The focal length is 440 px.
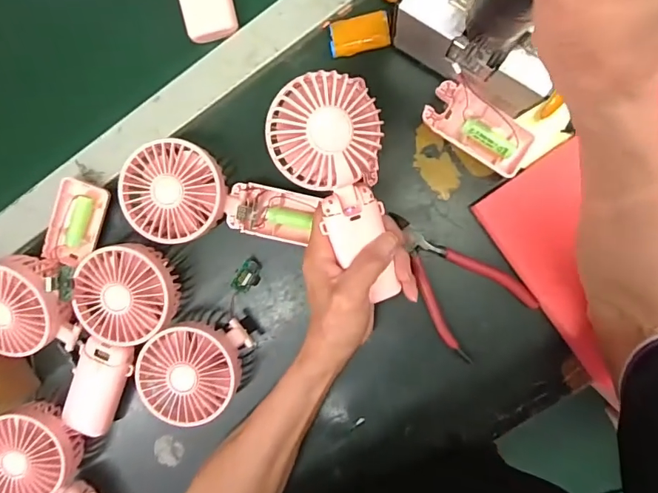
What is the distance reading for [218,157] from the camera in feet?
1.318

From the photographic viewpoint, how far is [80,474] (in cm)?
43.8

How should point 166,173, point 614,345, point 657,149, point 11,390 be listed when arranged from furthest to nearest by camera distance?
1. point 11,390
2. point 166,173
3. point 614,345
4. point 657,149

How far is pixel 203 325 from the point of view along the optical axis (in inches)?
16.49

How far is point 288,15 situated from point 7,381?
424 mm

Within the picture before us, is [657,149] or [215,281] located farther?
[215,281]

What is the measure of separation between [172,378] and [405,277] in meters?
0.218

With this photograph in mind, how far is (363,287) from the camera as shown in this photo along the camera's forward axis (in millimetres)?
332

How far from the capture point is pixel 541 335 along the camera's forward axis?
1.299ft

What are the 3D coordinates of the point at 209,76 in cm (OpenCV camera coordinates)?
(-10.8, -15.4, 39.9)

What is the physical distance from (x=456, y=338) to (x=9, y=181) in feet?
2.037

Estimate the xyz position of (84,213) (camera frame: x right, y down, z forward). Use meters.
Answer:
(-0.229, -0.031, 0.411)

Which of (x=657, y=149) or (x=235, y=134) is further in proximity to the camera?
(x=235, y=134)

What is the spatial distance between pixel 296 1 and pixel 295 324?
29.5cm

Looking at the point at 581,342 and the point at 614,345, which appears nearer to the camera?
the point at 614,345

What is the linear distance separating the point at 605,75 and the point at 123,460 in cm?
50.0

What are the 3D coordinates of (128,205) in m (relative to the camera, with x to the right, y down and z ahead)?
(-0.174, -0.035, 0.383)

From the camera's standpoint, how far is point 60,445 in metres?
0.399

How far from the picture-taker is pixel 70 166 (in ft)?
1.372

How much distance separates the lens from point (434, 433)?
1.357 feet

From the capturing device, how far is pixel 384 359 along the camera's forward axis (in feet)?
1.398

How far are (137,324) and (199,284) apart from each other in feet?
0.211

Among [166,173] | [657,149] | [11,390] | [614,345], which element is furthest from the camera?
[11,390]
